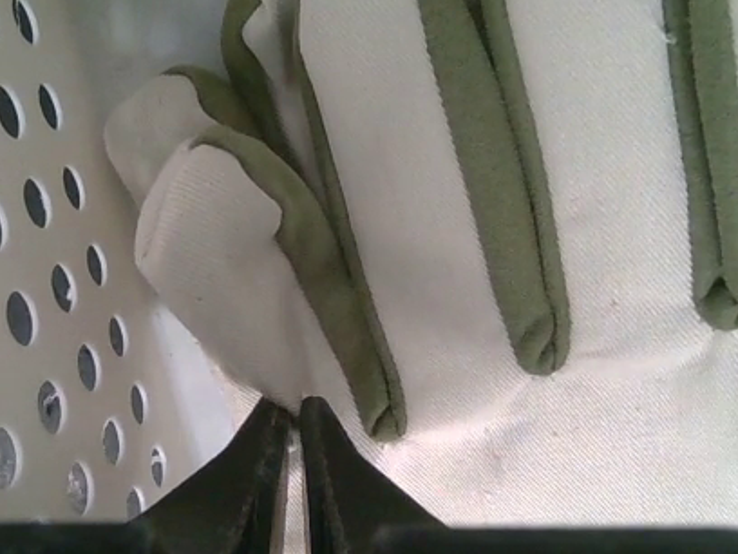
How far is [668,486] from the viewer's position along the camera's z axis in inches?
6.06

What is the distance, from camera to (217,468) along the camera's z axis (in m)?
0.098

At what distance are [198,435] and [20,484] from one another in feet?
0.190

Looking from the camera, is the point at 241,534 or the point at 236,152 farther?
the point at 236,152

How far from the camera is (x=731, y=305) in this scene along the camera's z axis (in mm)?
138

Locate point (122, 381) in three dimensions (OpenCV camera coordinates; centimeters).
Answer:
(-5.2, 2.2, 14.4)

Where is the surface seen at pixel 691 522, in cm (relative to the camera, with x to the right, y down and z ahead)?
(6.9, 5.3, 15.6)

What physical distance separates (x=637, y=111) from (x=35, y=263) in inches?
4.32

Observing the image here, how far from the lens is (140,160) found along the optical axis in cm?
14.0

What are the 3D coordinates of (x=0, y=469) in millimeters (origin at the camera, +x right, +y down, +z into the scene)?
(-58, 30, 105)

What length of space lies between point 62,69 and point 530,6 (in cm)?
8.8

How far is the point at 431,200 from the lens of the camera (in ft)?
0.439

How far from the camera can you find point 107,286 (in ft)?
0.472

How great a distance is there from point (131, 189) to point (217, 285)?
0.102ft

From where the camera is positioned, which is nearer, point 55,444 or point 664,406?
point 55,444

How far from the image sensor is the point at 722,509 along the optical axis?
155mm

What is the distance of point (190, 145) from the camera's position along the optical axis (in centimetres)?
12.7

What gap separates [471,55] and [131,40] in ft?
0.222

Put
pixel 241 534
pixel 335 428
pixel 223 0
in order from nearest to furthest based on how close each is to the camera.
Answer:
pixel 241 534 → pixel 335 428 → pixel 223 0

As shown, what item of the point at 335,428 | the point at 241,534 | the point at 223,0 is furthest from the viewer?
the point at 223,0

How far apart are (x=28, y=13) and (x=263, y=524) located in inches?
4.17

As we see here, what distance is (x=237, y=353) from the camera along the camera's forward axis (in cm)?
13.6

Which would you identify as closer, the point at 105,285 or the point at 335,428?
the point at 335,428
